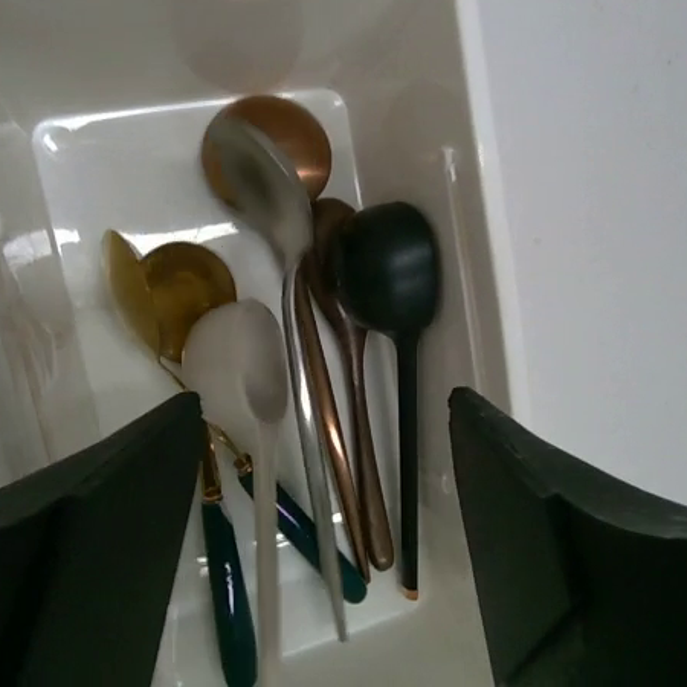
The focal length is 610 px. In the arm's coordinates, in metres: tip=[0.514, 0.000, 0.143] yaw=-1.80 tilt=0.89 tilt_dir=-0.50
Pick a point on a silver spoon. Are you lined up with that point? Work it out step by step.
Silver spoon: pixel (270, 199)
Where the gripper would land, going straight down: (280, 379)
Gap right in the picture ≈ 0.001 m
Gap up in the picture ≈ 0.064 m
Picture right, in the arm's axes = (cos(yaw), sin(yaw)) = (cos(-1.80), sin(-1.80)) = (-0.227, -0.974)
Picture up, in the arm's axes = (-sin(yaw), cos(yaw)) = (0.974, -0.227)
Move = gap right × picture right + gap up × picture up = 0.001 × (-0.227, -0.974) + 0.064 × (0.974, -0.227) = (0.062, -0.016) m
Goal = tip + move = (0.514, 0.000) + (0.062, -0.016) = (0.576, -0.016) m
Length of the move = √(0.062² + (-0.016)²) = 0.064 m
Lined up (within 0.02 m)? 0.064 ≥ 0.02, so no
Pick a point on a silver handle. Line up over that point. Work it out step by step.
Silver handle: pixel (301, 377)
Where the gripper would land, going straight down: (280, 379)
Gap right in the picture ≈ 0.016 m
Gap up in the picture ≈ -0.004 m
Picture right, in the arm's axes = (cos(yaw), sin(yaw)) = (cos(-1.80), sin(-1.80)) = (-0.227, -0.974)
Picture up, in the arm's axes = (-sin(yaw), cos(yaw)) = (0.974, -0.227)
Move = gap right × picture right + gap up × picture up = 0.016 × (-0.227, -0.974) + (-0.004) × (0.974, -0.227) = (-0.008, -0.015) m
Goal = tip + move = (0.514, 0.000) + (-0.008, -0.015) = (0.506, -0.015) m
Length of the move = √((-0.008)² + (-0.015)²) = 0.017 m
Lined up before the move (within 0.02 m)? 0.017 < 0.02, so yes
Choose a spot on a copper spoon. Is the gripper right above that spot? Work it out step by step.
Copper spoon: pixel (332, 212)
Where the gripper would land, going straight down: (280, 379)
Gap right in the picture ≈ 0.027 m
Gap up in the picture ≈ 0.062 m
Picture right, in the arm's axes = (cos(yaw), sin(yaw)) = (cos(-1.80), sin(-1.80)) = (-0.227, -0.974)
Picture up, in the arm's axes = (-sin(yaw), cos(yaw)) = (0.974, -0.227)
Move = gap right × picture right + gap up × picture up = 0.027 × (-0.227, -0.974) + 0.062 × (0.974, -0.227) = (0.054, -0.040) m
Goal = tip + move = (0.514, 0.000) + (0.054, -0.040) = (0.568, -0.040) m
Length of the move = √(0.054² + (-0.040)²) = 0.067 m
Lined up (within 0.02 m)? 0.067 ≥ 0.02, so no
